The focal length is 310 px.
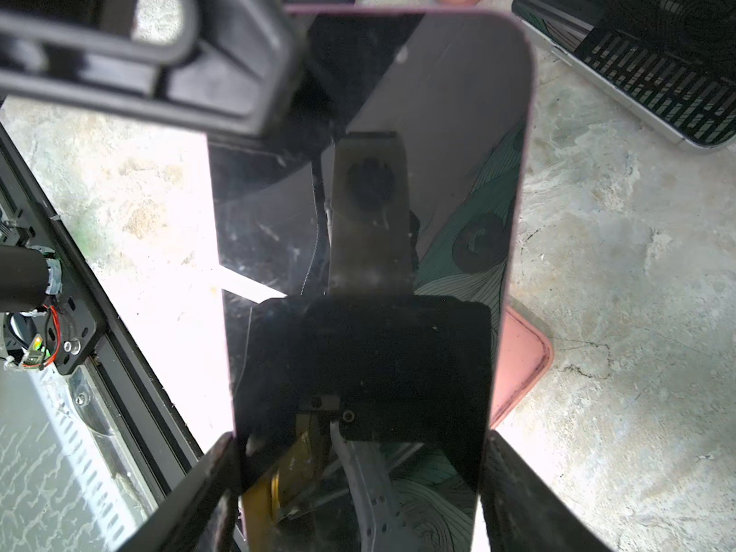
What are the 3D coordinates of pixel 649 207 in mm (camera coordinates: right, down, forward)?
(161, -37, 182)

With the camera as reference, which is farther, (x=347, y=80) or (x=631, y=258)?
(x=631, y=258)

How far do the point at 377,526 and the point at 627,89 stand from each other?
24.2 centimetres

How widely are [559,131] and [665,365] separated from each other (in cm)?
14.0

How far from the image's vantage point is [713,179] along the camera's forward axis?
0.175 m

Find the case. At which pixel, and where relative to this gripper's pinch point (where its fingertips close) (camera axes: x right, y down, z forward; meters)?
(521,353), offset (0.098, -0.005, 0.099)

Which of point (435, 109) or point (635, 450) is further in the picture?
point (635, 450)

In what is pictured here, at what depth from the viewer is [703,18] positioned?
6.88 inches

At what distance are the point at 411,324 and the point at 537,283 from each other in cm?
15.0

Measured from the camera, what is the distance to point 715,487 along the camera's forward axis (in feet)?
0.539

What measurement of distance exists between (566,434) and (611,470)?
0.026 metres

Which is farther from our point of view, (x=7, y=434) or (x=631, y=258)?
(x=7, y=434)

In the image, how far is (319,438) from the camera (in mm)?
86

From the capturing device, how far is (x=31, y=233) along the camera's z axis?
337 mm

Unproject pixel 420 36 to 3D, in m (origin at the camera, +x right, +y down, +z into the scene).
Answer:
(0.010, -0.045, 0.061)

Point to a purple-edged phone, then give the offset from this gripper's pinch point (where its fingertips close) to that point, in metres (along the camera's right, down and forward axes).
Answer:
[372, 215], offset (0.005, -0.062, -0.023)

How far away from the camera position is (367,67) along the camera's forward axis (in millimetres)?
63

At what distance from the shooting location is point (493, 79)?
0.064 meters

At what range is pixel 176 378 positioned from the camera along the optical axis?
0.897 ft
